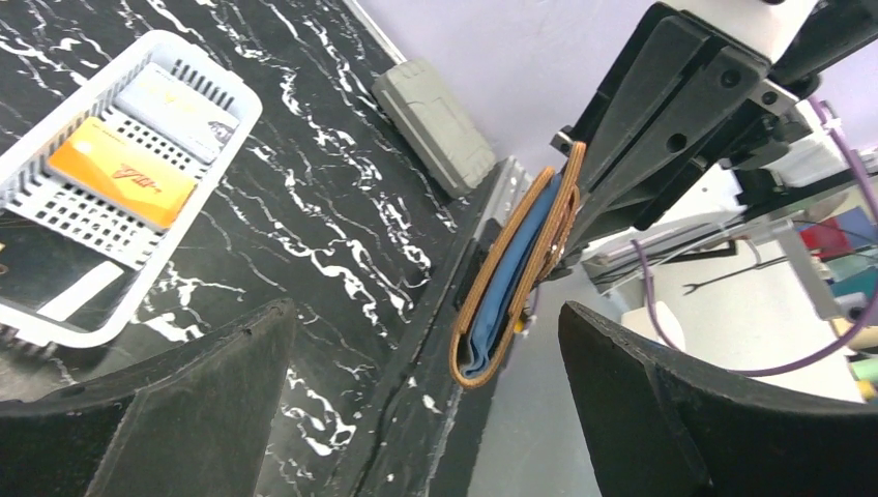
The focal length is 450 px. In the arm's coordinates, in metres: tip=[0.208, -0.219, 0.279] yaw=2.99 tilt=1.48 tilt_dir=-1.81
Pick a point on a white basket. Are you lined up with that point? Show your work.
White basket: at (37, 196)
Where the gripper would land, going straight down: (423, 305)
Offset right in the picture ~ -0.126 m
Offset up in the picture ~ 0.135 m
Picture right, in the arm's axes = (cos(yaw), sin(yaw)) = (cos(2.99), sin(2.99)) = (-0.989, 0.151)
Picture up, in the arm's axes = (-sin(yaw), cos(yaw)) = (-0.151, -0.989)
Move = offset right * picture right + offset up * picture up = -0.126 * (-0.989, 0.151) + 0.135 * (-0.151, -0.989) = (0.104, -0.153) m
Target = tip + move = (0.208, -0.219) + (0.104, -0.153) = (0.312, -0.372) m
Length of the move = sqrt(0.104**2 + (-0.153)**2) = 0.185 m
Lined up (within 0.02 m)? 0.185 >= 0.02, so no
